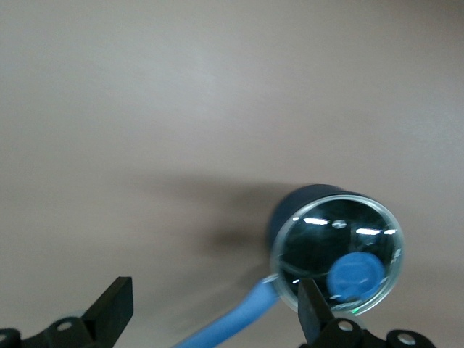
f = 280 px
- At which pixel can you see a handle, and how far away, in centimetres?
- (232, 326), 36.2 cm
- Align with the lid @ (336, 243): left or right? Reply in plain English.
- Aligning the TCP with the lid @ (336, 243) requires a shift to the right.
